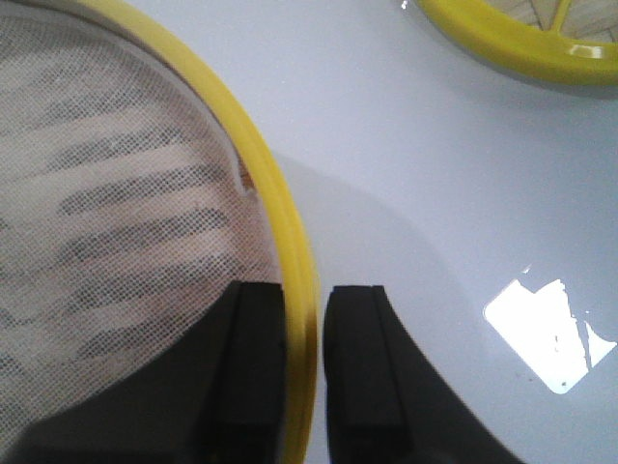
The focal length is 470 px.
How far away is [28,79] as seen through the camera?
15.6cm

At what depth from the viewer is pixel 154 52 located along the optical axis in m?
0.134

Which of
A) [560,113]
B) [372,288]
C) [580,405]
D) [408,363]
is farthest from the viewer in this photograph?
[560,113]

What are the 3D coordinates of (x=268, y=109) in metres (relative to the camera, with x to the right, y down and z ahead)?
(-0.022, -0.055, 0.259)

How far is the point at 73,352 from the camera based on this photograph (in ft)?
0.485

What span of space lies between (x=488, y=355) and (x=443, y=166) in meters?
0.097

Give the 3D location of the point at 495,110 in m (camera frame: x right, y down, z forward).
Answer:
(0.099, -0.053, 0.253)

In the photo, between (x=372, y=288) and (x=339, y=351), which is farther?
(x=372, y=288)

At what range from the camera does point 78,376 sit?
0.147 m

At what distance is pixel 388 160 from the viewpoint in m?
0.251

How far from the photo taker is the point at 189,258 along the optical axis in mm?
148

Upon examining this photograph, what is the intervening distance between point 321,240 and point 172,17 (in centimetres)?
15.2

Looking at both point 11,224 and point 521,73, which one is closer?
point 11,224

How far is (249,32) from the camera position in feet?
0.876

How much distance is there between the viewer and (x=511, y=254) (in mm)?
241

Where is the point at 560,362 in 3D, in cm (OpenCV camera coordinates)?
(12.1, 7.3, 23.1)

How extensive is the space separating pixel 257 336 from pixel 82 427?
0.118 ft

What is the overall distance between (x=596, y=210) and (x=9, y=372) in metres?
0.261

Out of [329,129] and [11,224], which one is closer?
[11,224]

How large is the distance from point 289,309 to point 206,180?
0.198ft

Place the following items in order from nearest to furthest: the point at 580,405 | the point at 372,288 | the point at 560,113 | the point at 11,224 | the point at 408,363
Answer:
the point at 408,363 → the point at 372,288 → the point at 11,224 → the point at 580,405 → the point at 560,113

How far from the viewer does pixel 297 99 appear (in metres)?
0.259
